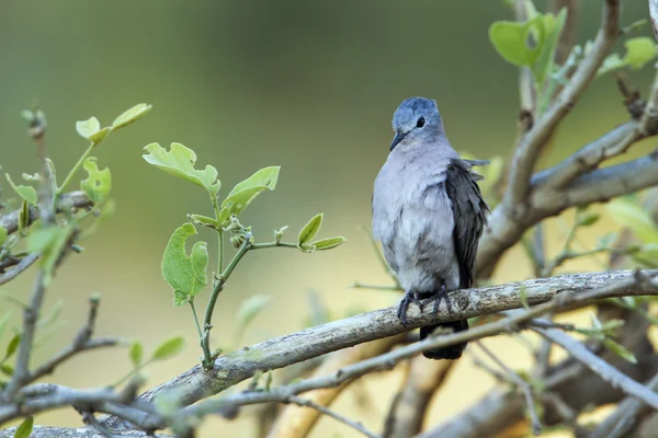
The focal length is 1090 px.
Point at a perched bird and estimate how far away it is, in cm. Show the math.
Position in the image: (428, 214)
Edge pixels: (417, 98), (443, 358)
Apparent span = sqrt((443 - 417)**2 + (358 - 98)**2) = 261 px
Physical span ~ 18.2 cm
Distance from the camera = focal length * physical span / apparent span = 1090 * 18.2 / 261 = 76.0 cm
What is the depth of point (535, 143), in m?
0.732
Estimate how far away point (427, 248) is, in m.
0.752
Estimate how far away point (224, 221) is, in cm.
54.9
